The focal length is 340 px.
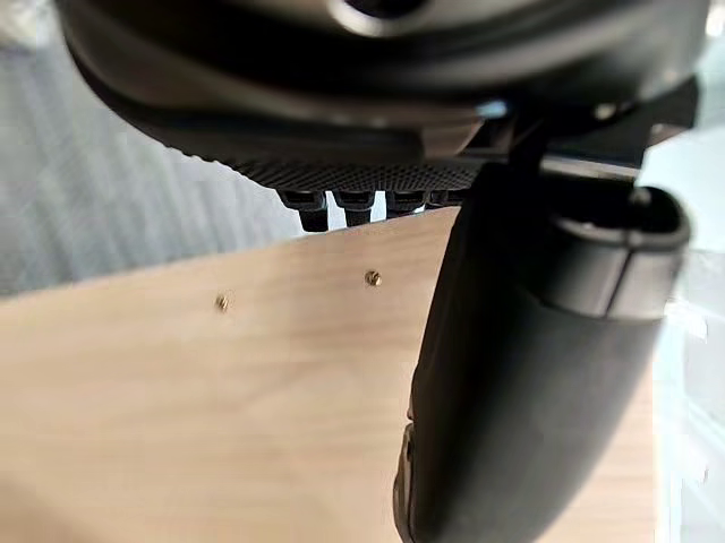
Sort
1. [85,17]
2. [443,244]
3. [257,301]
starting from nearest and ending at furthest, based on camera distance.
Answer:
[85,17] → [443,244] → [257,301]

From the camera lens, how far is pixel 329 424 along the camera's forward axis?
0.197m

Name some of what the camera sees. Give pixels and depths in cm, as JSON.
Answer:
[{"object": "wood panel", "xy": [225, 397], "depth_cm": 21.4}]

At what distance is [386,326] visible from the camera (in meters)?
0.182

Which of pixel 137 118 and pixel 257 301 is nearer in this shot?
pixel 137 118

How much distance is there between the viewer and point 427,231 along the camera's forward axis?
17.2 centimetres

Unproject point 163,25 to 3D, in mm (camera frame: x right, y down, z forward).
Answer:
(-25, -31, 39)

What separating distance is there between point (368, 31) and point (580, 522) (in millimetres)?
216

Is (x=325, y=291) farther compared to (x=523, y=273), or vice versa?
(x=325, y=291)

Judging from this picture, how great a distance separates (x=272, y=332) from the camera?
7.91 inches

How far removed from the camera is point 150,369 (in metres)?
0.227

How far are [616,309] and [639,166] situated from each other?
2.0cm

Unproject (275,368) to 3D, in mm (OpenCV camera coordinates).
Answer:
(-61, 48, 203)

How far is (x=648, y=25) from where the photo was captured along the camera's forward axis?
37mm

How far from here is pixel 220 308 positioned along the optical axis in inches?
8.23

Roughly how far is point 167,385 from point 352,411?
0.130 m

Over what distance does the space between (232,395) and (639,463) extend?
0.220 meters

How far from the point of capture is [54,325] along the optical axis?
9.79 inches
